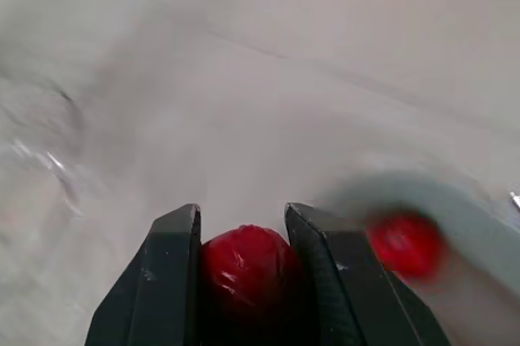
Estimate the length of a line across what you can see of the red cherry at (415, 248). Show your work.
Real span ≈ 3.0 cm
Edge pixels: (372, 227), (440, 261)
Span in pixels = √((440 − 372)² + (261 − 227)²) = 76 px
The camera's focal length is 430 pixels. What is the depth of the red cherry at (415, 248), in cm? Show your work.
Distance from the camera = focal length × real span ÷ span in pixels = 430 × 3.0 ÷ 76 = 17.0 cm
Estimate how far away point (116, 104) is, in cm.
30.8
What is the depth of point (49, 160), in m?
0.297
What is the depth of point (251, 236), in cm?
8.0
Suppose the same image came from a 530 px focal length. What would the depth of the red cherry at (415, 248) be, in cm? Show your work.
Distance from the camera = focal length × real span ÷ span in pixels = 530 × 3.0 ÷ 76 = 20.9 cm
